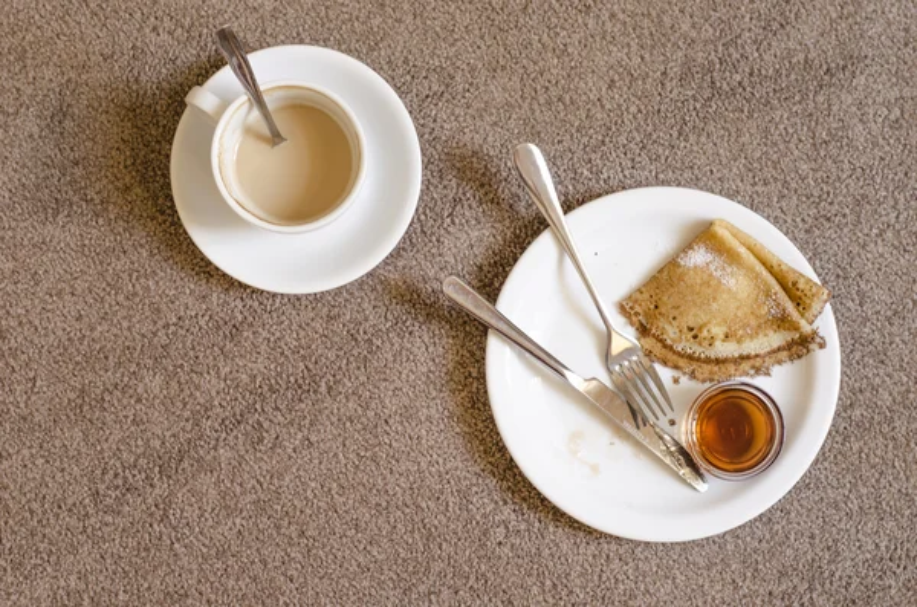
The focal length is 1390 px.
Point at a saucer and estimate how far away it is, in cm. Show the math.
Position in the image: (333, 239)
Opposite edges: (202, 251), (407, 110)
Apparent size = sqrt((407 - 202)^2 + (251 - 110)^2) = 249 px
True size ≈ 14.8 cm
Depth = focal length * true size / apparent size = 1390 * 14.8 / 249 = 82.6 cm
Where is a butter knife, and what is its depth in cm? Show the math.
Position in the image: (581, 384)
Opposite edges: (447, 280), (706, 485)
Apparent size = sqrt((706 - 447)^2 + (485 - 280)^2) = 330 px
True size ≈ 20.1 cm
Depth = focal length * true size / apparent size = 1390 * 20.1 / 330 = 84.7 cm
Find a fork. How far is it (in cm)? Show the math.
Position in the image: (621, 346)
Opposite edges: (520, 147), (657, 419)
Apparent size = sqrt((657 - 520)^2 + (419 - 147)^2) = 305 px
True size ≈ 18.8 cm
Depth = focal length * true size / apparent size = 1390 * 18.8 / 305 = 85.7 cm
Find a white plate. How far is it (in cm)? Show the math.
Position in the image: (580, 341)
Opposite edges: (576, 210), (699, 537)
Apparent size = sqrt((699 - 576)^2 + (537 - 210)^2) = 349 px
True size ≈ 21.5 cm
Depth = focal length * true size / apparent size = 1390 * 21.5 / 349 = 85.6 cm
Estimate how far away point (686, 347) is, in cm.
86.2
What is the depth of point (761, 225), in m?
0.85
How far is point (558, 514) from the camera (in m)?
0.87
